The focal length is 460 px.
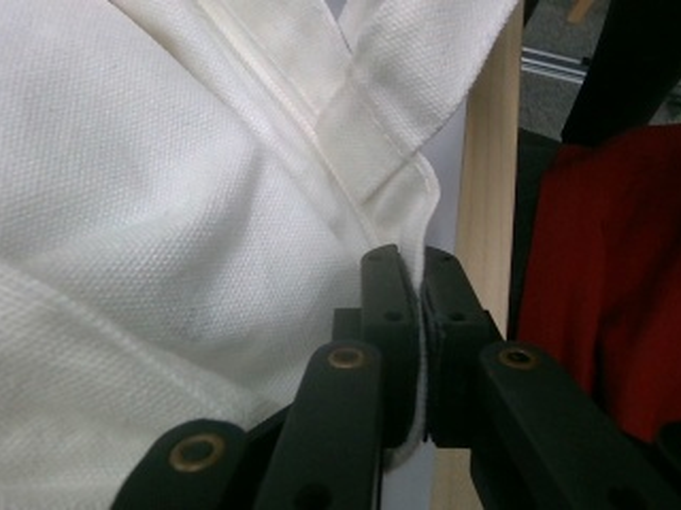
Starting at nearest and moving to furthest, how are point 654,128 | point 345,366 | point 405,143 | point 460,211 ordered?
point 345,366 < point 405,143 < point 460,211 < point 654,128

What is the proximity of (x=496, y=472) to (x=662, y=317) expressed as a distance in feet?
0.48

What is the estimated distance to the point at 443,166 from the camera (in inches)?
5.77

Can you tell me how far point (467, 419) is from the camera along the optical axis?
3.00 inches

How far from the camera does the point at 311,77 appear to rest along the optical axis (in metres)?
0.15

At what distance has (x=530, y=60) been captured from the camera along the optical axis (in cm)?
113.0

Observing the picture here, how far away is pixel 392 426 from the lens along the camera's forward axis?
0.08 meters

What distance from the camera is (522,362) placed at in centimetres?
6.8

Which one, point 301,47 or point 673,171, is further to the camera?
point 673,171

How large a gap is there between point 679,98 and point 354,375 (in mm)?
1426

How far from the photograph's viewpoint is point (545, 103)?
1.07 metres

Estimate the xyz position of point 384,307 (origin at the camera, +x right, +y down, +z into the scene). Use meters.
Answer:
(0.008, 0.009, 0.082)

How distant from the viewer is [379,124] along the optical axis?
127 mm

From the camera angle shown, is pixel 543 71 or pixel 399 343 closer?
pixel 399 343

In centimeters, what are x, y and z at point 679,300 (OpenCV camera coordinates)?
(13.3, 1.8, 17.3)

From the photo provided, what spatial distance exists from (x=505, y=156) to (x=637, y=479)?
0.13 meters

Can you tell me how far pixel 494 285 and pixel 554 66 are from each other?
1.22m
